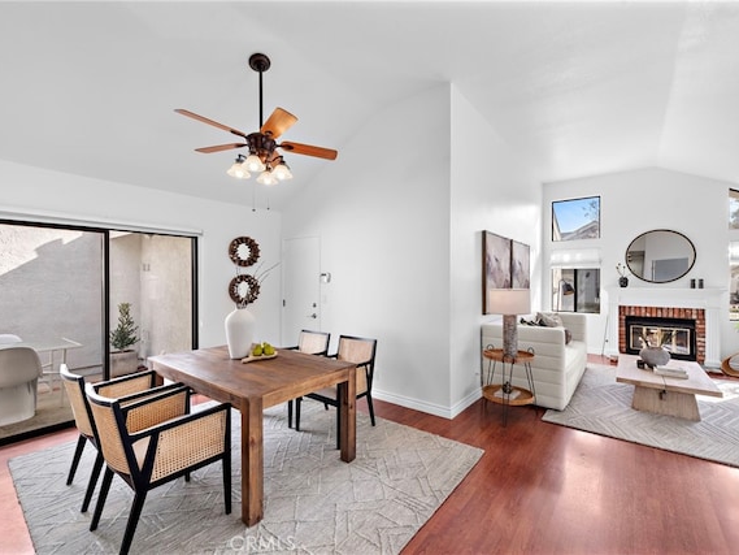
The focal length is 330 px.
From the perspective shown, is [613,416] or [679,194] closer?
[613,416]

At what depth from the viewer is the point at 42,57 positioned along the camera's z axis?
2446mm

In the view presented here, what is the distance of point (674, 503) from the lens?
195cm

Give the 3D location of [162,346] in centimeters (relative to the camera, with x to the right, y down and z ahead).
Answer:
(-245, 82, 414)

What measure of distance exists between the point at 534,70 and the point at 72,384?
414 cm

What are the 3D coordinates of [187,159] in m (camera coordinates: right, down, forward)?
(-1.90, -1.24, 3.64)

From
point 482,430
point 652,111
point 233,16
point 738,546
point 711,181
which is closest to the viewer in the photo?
point 738,546

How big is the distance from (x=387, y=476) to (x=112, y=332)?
3.22m

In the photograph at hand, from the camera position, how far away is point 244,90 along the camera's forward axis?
3.12 meters

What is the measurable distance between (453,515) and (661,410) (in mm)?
2709

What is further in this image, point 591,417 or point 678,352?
point 678,352

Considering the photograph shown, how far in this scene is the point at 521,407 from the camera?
3.44 meters

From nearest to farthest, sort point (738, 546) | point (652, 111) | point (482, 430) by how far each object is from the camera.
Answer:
1. point (738, 546)
2. point (482, 430)
3. point (652, 111)

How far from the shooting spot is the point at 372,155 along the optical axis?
12.8 ft

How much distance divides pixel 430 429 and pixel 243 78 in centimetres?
354

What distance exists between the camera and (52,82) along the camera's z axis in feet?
8.56

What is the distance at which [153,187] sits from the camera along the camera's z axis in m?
3.85

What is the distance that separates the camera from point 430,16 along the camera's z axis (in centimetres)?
239

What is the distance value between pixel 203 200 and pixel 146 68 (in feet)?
5.75

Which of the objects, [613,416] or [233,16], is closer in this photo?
[233,16]

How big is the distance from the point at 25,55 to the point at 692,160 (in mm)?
7195

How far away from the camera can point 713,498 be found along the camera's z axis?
6.50 ft

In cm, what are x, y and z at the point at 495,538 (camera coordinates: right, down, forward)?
(67, 138, 174)
